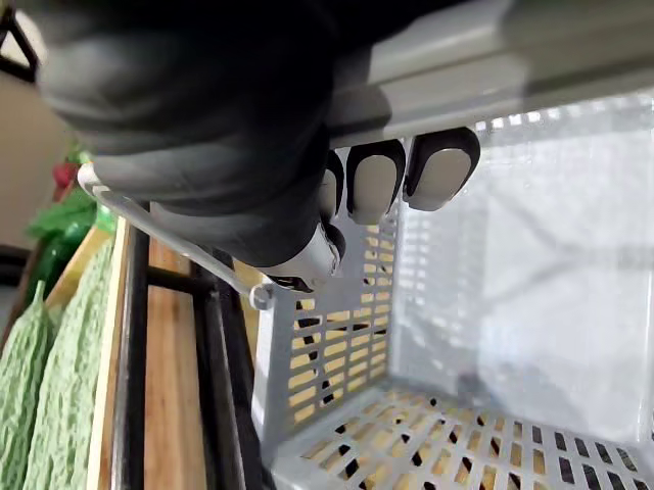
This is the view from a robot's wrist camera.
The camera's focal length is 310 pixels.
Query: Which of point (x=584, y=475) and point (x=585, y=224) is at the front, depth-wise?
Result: point (x=584, y=475)
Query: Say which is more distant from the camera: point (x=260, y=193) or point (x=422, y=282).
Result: point (x=422, y=282)
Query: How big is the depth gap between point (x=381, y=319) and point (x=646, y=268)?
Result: 10.6 cm
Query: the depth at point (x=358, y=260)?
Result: 30.1 cm
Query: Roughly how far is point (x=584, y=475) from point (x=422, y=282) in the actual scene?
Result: 18.8 cm
